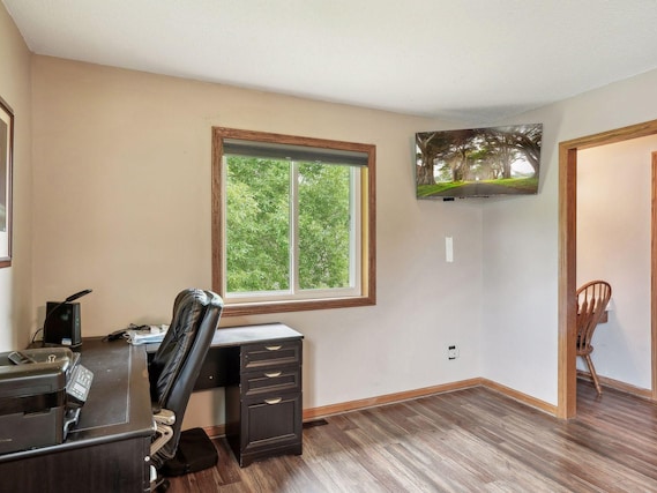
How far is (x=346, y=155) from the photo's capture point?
3.38 meters

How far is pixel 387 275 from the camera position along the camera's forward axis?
11.6 ft

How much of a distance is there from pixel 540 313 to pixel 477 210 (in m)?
1.11

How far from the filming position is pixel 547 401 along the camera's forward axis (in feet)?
10.9

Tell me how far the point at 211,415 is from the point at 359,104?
2612mm

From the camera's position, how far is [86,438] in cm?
122

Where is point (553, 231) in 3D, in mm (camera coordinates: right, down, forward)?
(1802, -120, 3296)

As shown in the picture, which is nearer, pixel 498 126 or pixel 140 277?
pixel 140 277

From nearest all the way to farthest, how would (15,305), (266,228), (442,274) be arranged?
(15,305) < (266,228) < (442,274)

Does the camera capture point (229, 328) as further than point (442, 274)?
No

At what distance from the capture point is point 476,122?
388 cm

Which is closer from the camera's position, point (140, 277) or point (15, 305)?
point (15, 305)

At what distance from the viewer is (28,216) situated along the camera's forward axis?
7.86 ft

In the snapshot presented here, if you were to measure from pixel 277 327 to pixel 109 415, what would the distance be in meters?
1.62

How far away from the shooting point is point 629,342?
376cm

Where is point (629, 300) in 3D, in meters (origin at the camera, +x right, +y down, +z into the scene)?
(2.76, 0.50, 3.77)

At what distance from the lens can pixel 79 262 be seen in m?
2.58

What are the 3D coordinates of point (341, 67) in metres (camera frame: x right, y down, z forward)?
(0.08, -1.15, 2.65)

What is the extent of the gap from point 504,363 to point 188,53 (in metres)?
3.54

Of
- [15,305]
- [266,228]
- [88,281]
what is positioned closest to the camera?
[15,305]

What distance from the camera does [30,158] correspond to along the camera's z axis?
244 centimetres

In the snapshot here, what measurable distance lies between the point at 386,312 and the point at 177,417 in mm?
2109

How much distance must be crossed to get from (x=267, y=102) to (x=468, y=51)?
1.44 meters
